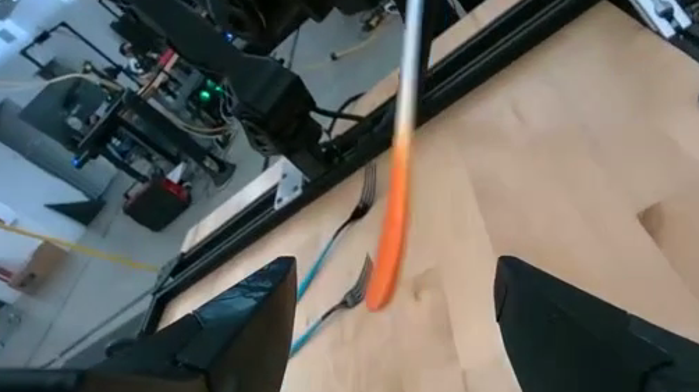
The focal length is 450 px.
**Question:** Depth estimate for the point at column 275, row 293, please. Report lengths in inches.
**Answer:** Roughly 3.3 in.

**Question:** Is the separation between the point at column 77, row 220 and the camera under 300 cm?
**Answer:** no

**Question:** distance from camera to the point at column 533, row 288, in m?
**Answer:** It's about 0.084 m away.

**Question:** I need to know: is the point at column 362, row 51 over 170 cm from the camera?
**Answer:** yes

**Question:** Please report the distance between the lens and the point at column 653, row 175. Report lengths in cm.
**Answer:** The point at column 653, row 175 sits about 28.4 cm away.

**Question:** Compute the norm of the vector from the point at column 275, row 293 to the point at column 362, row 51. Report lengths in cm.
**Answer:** Roughly 355.9 cm.

